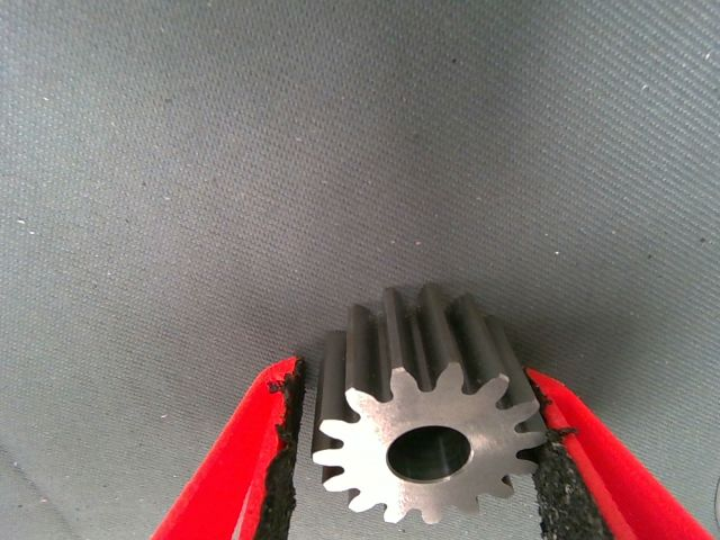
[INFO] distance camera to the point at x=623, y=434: 4.3 inches.
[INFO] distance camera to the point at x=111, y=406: 3.8 inches.
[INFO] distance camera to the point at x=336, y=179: 2.9 inches.
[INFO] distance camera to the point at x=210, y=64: 2.5 inches.
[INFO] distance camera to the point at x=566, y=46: 2.6 inches.
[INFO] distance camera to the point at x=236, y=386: 3.8 inches.
